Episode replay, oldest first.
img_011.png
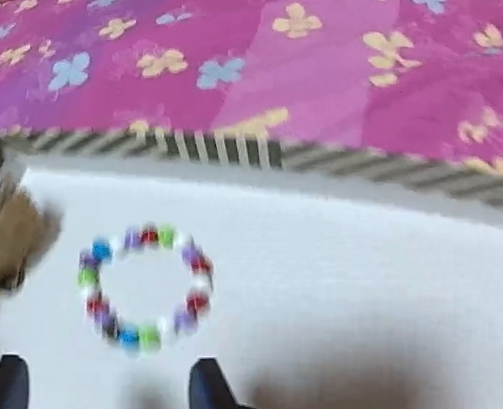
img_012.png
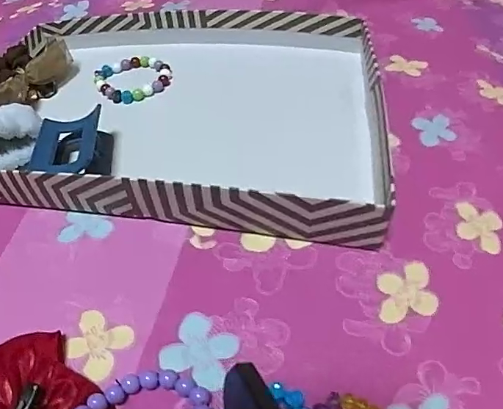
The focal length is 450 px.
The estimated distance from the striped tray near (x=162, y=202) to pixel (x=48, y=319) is 92 millimetres.
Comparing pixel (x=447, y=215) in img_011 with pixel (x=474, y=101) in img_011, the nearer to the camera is pixel (x=447, y=215) in img_011.
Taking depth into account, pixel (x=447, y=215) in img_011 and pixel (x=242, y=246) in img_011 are 109 millimetres apart.
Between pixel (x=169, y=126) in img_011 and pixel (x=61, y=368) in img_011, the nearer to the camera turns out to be pixel (x=61, y=368) in img_011.
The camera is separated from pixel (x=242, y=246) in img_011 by 223 millimetres.
